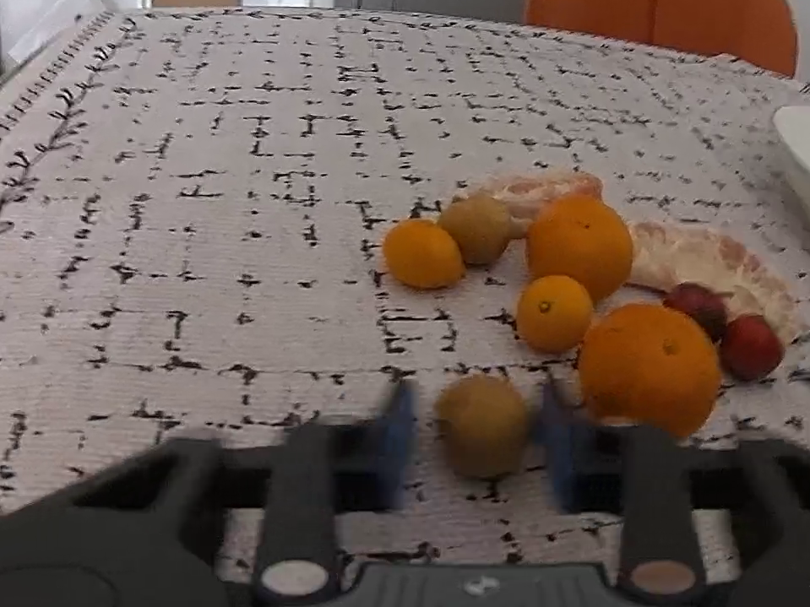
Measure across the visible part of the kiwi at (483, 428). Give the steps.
Actual size ≈ 2.8 cm
Edges: (483, 374), (483, 480)
Size in pixels = 480 - 374 = 106 px
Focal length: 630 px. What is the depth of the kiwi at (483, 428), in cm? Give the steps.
Depth = focal length × actual size / size in pixels = 630 × 2.8 / 106 = 16.6 cm
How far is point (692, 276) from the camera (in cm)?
23.6
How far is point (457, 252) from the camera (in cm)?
21.7
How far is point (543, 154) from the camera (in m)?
0.311
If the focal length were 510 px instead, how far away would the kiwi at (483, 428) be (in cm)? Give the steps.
Depth = focal length × actual size / size in pixels = 510 × 2.8 / 106 = 13.5 cm
